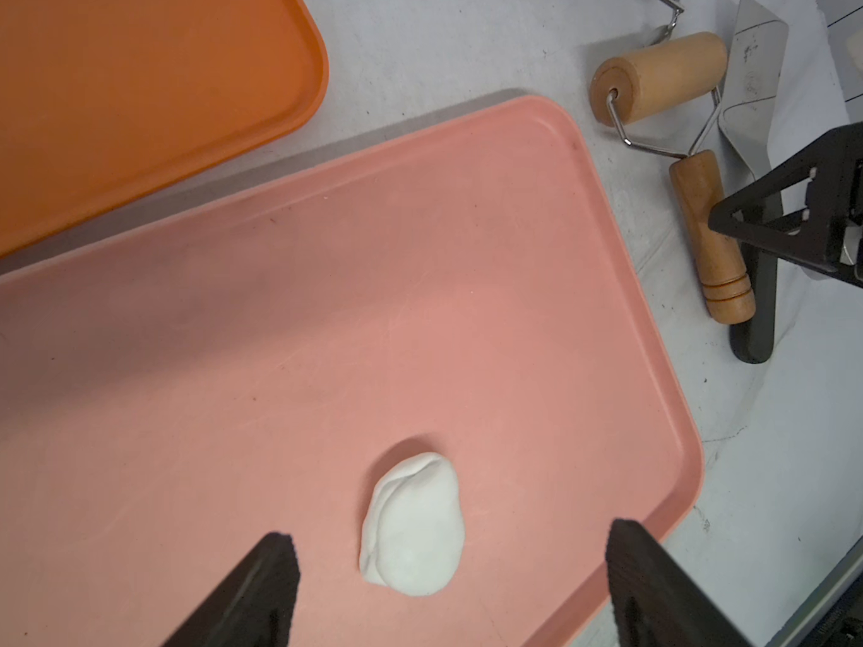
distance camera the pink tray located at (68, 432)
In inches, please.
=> 6.6 in
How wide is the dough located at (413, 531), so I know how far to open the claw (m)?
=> 0.051 m
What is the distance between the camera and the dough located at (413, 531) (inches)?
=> 8.0 in
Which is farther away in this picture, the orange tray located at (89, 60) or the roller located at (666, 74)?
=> the roller
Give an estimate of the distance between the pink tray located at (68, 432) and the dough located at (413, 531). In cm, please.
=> 15.1 cm
